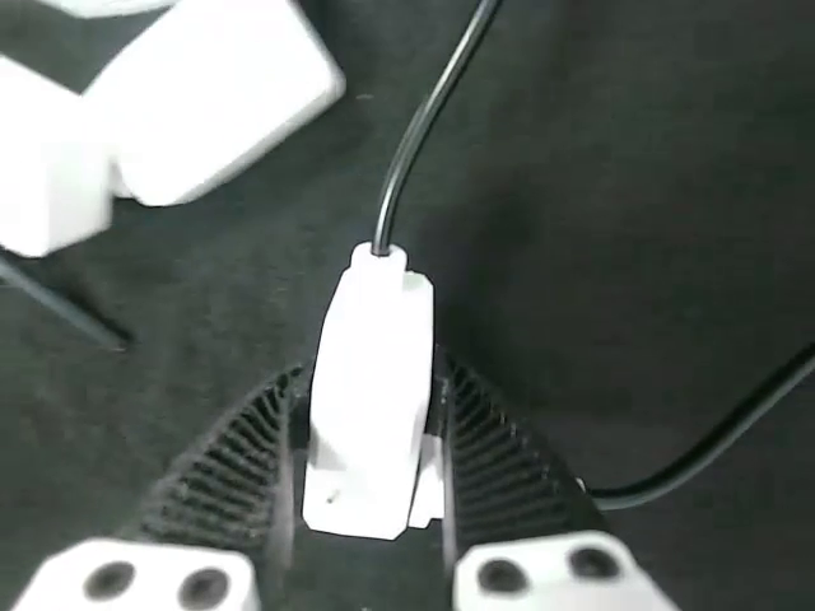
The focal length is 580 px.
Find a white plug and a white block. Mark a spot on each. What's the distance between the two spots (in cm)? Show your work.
White plug: at (375, 355), depth ≈ 11.1 cm
White block: at (55, 219), depth ≈ 11.7 cm
Gap in the image plane ≈ 7.0 cm
Depth gap = 11.7 − 11.1 = 0.6 cm
Straight-line distance = √(gap in the image plane² + depth gap²) = √(7.0² + 0.6²) = 7.0 cm
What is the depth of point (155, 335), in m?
0.15
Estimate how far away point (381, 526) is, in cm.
11.7
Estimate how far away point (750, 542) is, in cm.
16.4
